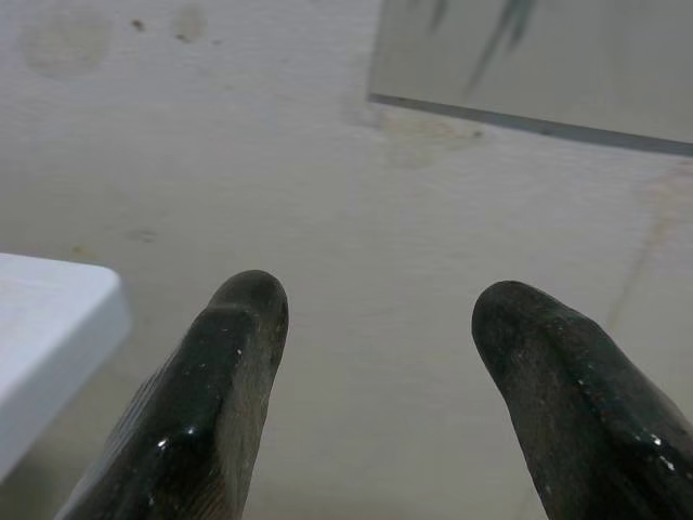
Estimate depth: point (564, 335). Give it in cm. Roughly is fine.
7
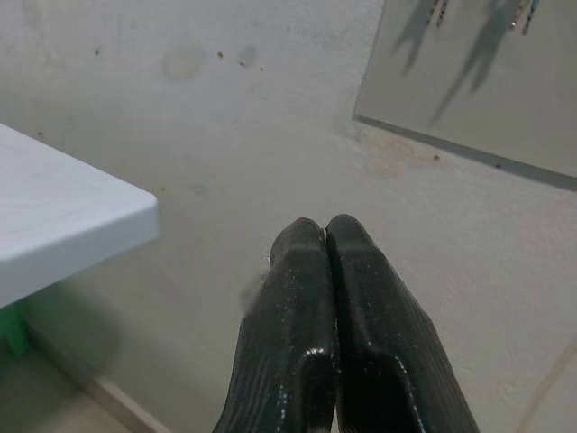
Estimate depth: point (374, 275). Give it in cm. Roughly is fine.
7
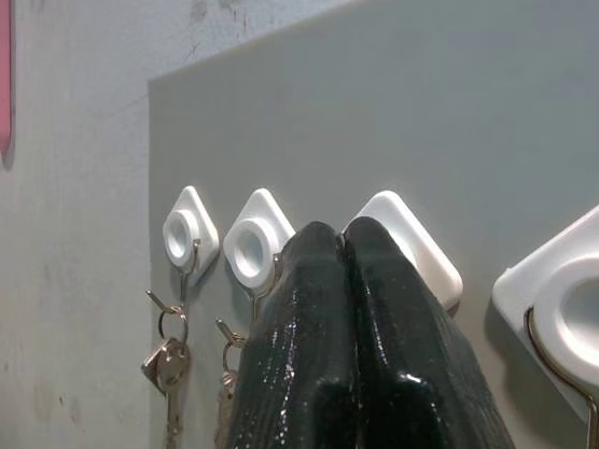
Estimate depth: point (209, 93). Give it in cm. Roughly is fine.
21
